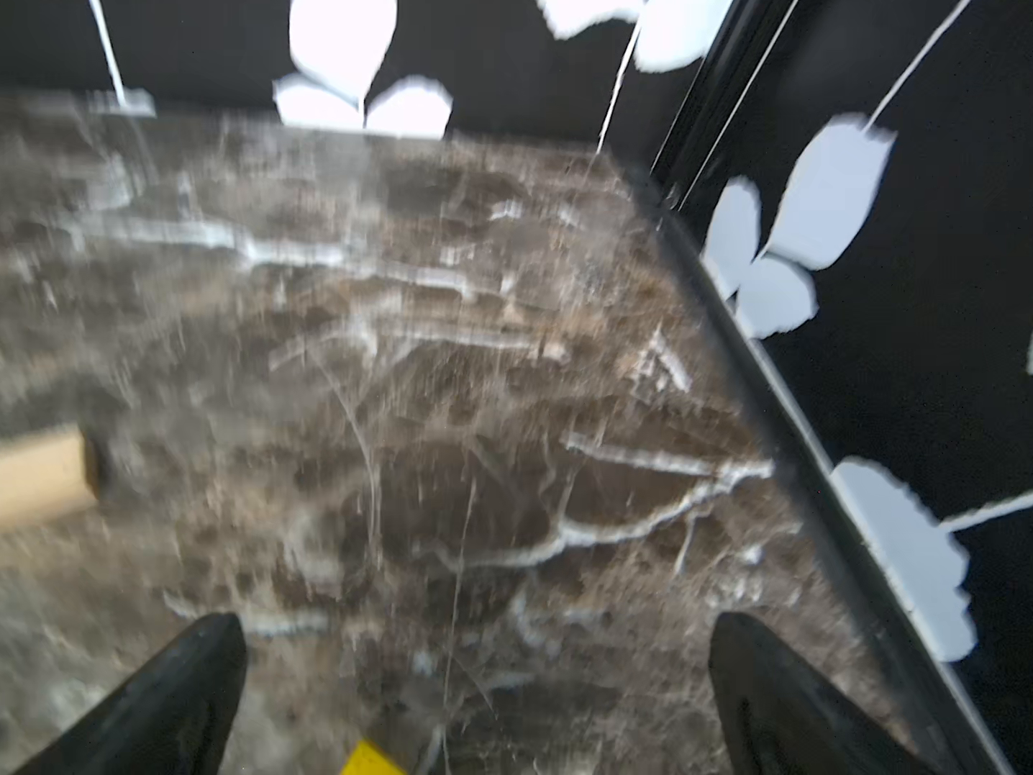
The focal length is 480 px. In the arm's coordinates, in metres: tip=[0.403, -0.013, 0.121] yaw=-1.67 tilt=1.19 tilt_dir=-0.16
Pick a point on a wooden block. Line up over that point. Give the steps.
Wooden block: pixel (19, 482)
Going straight down, the gripper lands at: (433, 712)
Offset right in the image ≈ -0.163 m
Offset up in the image ≈ 0.061 m
Image right, in the arm's axes = (cos(yaw), sin(yaw)) = (cos(-1.67), sin(-1.67)) = (-0.099, -0.995)
Image up, in the arm's axes = (-sin(yaw), cos(yaw)) = (0.995, -0.099)
Move = offset right × image right + offset up × image up = -0.163 × (-0.099, -0.995) + 0.061 × (0.995, -0.099) = (0.077, 0.156) m
New position = tip + move = (0.403, -0.013) + (0.077, 0.156) = (0.480, 0.143) m
Distance to move = √(0.077² + 0.156²) = 0.174 m
Lined up before the move (within 0.02 m)? 0.174 ≥ 0.02, so no
